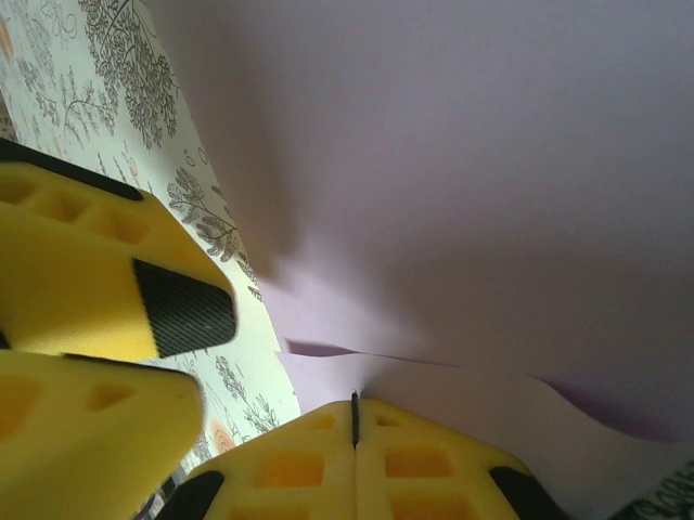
Find the distance between the paper at pixel (488,163) and the camera.
a) 0.054 m
b) 0.099 m
a
Find the distance between pixel (387,236) and the camera.
a) 0.154 m
b) 0.072 m
b
Find the distance between pixel (74,41) and the camera.
a) 0.309 m
b) 0.181 m
b
Find the distance between pixel (341,196) and the camera.
a) 0.078 m
b) 0.121 m
c) 0.050 m
a
